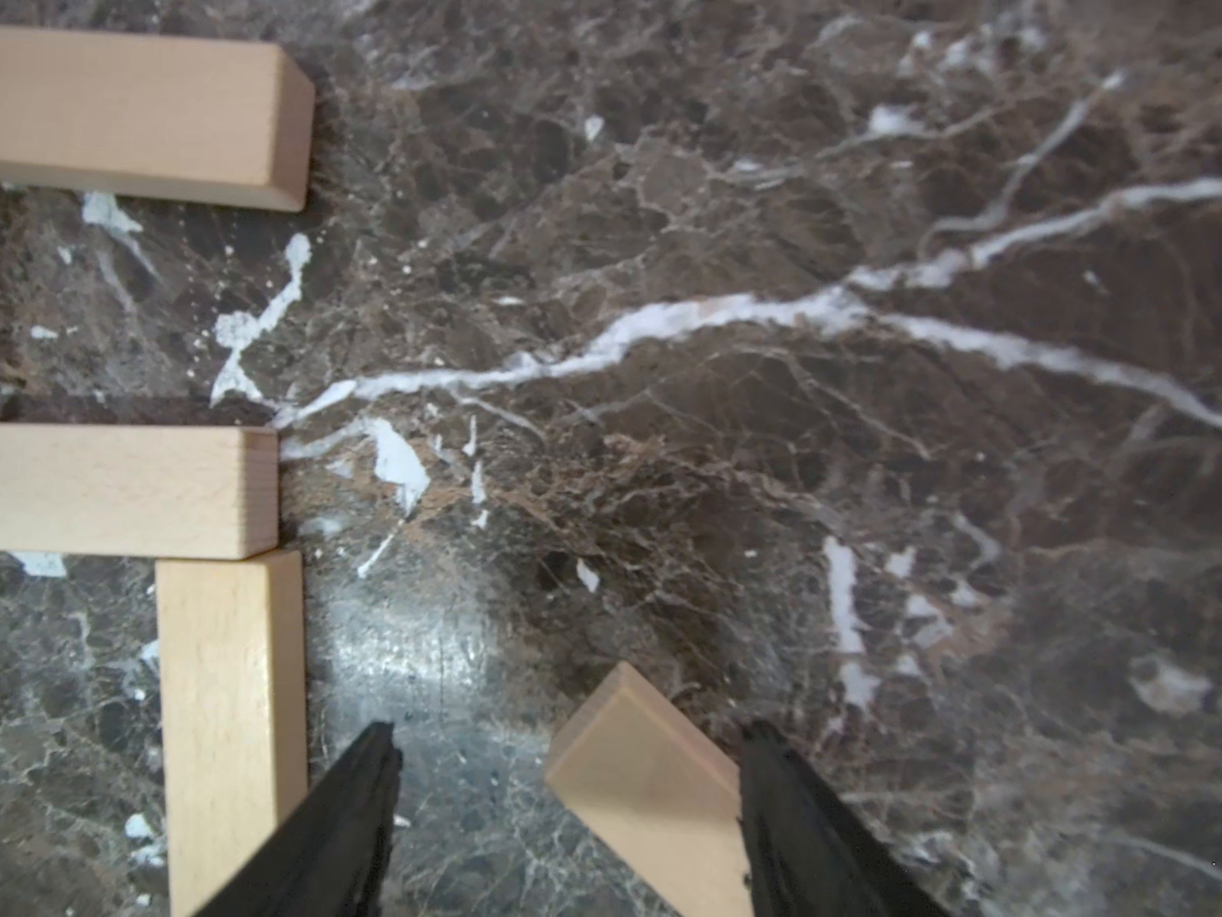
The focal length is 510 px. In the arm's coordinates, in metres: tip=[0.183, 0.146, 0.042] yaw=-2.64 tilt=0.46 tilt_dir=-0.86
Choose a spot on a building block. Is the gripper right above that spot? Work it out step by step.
Building block: at (231, 619)
Going straight down, the gripper lands at: (582, 673)
Gap right in the image ≈ -0.083 m
Gap up in the image ≈ 0.013 m
Image right, in the arm's axes = (cos(yaw), sin(yaw)) = (cos(-2.64), sin(-2.64)) = (-0.877, -0.481)
Image up, in the arm's axes = (-sin(yaw), cos(yaw)) = (0.481, -0.877)
Move = gap right × image right + gap up × image up = -0.083 × (-0.877, -0.481) + 0.013 × (0.481, -0.877) = (0.079, 0.029) m
Goal = tip + move = (0.183, 0.146) + (0.079, 0.029) = (0.262, 0.175) m
Length of the move = √(0.079² + 0.029²) = 0.084 m
Lined up (within 0.02 m)? 0.084 ≥ 0.02, so no
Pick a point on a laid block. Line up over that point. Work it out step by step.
Laid block: at (150, 491)
Going straight down, the gripper lands at: (582, 673)
Gap right in the image ≈ -0.102 m
Gap up in the image ≈ 0.042 m
Image right, in the arm's axes = (cos(yaw), sin(yaw)) = (cos(-2.64), sin(-2.64)) = (-0.877, -0.481)
Image up, in the arm's axes = (-sin(yaw), cos(yaw)) = (0.481, -0.877)
Move = gap right × image right + gap up × image up = -0.102 × (-0.877, -0.481) + 0.042 × (0.481, -0.877) = (0.110, 0.012) m
Goal = tip + move = (0.183, 0.146) + (0.110, 0.012) = (0.293, 0.158) m
Length of the move = √(0.110² + 0.012²) = 0.111 m
Already lined up (within 0.02 m)? 0.111 ≥ 0.02, so no
